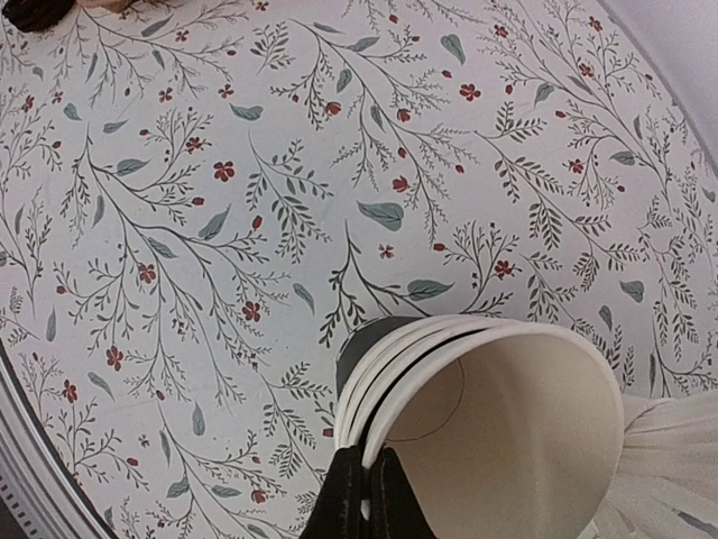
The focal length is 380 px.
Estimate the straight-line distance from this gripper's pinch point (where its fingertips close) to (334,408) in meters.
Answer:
0.17

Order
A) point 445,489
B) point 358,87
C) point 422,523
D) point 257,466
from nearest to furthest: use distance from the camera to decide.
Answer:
point 422,523 → point 445,489 → point 257,466 → point 358,87

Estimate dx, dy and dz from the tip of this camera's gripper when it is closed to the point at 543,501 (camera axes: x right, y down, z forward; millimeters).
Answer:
(66, 33, 17)

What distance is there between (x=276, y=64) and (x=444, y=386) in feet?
0.86

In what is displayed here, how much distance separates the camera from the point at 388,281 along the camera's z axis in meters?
0.26

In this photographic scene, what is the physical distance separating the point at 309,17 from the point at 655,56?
375 mm

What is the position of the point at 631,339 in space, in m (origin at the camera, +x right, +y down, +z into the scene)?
(0.232, 0.062, 0.267)

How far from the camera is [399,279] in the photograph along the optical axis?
26.3 cm

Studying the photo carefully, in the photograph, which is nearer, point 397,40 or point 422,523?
point 422,523

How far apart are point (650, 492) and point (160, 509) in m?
0.33

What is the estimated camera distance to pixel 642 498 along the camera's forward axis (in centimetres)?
10.9

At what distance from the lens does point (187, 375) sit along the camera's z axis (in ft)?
0.83

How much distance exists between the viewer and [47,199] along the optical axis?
0.839ft

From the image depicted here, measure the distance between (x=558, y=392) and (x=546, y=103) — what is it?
259 mm

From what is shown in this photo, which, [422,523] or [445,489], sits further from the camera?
[445,489]

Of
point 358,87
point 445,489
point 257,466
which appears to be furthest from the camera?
point 358,87

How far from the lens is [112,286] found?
0.25 m

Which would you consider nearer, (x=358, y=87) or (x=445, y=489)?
(x=445, y=489)

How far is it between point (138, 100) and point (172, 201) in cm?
10.3

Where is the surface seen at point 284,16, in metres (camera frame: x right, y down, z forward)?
(-0.065, -0.214, 0.275)

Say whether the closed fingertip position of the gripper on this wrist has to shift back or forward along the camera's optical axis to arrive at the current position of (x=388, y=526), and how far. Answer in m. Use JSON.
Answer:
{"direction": "back", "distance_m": 0.029}

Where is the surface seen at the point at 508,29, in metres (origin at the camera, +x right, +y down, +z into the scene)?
(0.134, -0.214, 0.283)

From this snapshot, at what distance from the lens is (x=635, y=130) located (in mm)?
282

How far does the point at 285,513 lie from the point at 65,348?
224mm

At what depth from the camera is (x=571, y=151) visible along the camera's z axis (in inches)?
10.87

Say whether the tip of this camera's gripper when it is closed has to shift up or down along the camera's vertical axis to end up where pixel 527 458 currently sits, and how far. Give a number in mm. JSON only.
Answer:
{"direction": "down", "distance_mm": 23}

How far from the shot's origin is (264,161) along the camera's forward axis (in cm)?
26.5
